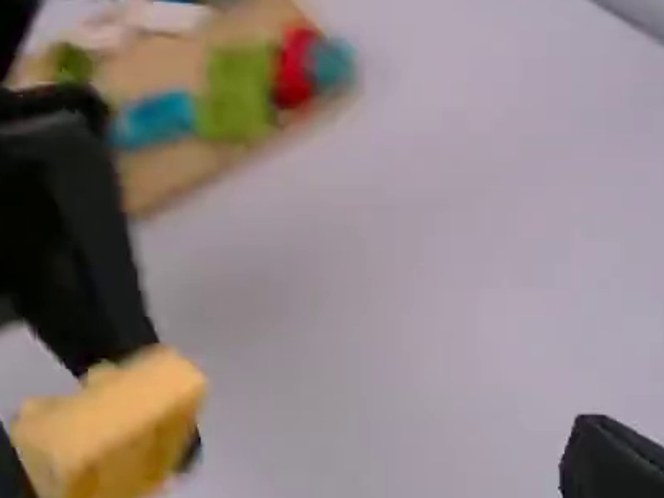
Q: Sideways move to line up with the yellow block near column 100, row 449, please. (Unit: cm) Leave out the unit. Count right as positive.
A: -3.0
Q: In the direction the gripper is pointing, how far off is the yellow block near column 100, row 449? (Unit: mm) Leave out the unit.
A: 18
